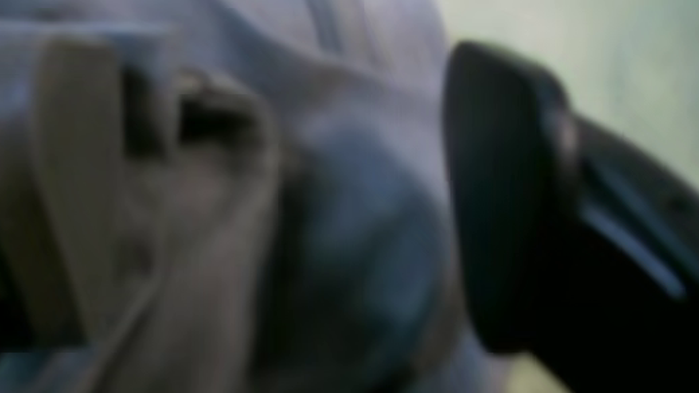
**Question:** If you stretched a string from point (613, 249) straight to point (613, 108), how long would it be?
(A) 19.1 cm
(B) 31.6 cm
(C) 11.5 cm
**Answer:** C

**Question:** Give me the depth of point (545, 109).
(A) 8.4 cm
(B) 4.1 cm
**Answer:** A

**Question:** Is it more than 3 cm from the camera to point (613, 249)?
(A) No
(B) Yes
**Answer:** B

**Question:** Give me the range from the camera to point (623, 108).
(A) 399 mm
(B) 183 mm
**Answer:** B

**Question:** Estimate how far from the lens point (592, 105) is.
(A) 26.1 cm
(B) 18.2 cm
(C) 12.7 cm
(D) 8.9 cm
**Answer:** B

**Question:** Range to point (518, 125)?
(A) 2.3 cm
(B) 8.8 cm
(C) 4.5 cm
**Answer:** B

